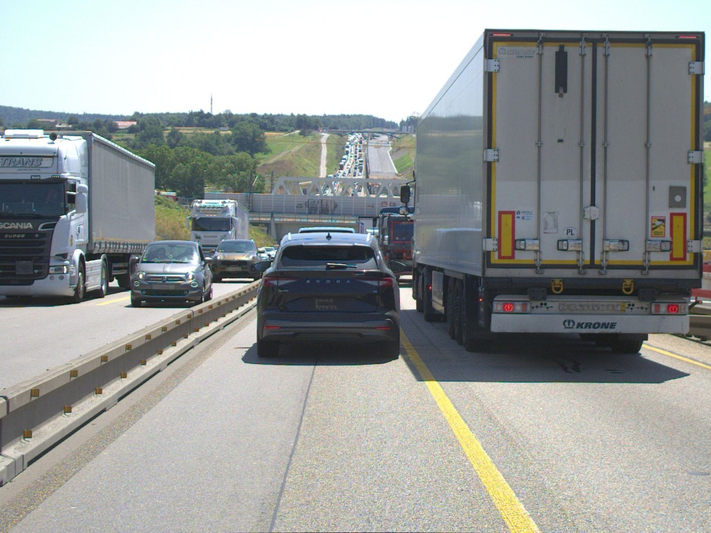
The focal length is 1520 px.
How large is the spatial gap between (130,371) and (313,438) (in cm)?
353

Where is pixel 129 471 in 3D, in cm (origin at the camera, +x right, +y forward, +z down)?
(-146, 985, 132)

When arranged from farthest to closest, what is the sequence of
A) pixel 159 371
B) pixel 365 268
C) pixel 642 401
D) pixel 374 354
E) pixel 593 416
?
pixel 374 354
pixel 365 268
pixel 159 371
pixel 642 401
pixel 593 416

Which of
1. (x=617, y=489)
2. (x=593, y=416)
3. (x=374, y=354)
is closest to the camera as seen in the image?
(x=617, y=489)

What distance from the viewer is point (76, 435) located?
11.3 meters

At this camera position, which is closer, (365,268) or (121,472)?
(121,472)

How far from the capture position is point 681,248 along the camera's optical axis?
17479 millimetres

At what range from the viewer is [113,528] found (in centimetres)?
795

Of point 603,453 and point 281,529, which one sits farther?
point 603,453

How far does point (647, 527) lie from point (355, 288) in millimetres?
10249

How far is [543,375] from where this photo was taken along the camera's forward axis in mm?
17224

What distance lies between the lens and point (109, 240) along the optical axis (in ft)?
124

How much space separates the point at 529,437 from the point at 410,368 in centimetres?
630

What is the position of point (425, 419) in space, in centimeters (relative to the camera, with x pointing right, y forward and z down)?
(60, 1290, 128)

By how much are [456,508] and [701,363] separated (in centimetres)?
1121

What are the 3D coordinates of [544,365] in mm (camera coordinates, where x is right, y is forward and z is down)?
(2293, 18490, 1193)

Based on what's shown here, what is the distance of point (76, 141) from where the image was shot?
35258mm

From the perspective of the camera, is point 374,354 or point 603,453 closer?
point 603,453

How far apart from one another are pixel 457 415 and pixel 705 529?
513 centimetres

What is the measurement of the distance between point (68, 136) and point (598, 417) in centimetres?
2399

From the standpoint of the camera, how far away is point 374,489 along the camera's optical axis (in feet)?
30.6

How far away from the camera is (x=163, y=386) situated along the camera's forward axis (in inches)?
606

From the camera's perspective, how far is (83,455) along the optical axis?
1058 centimetres
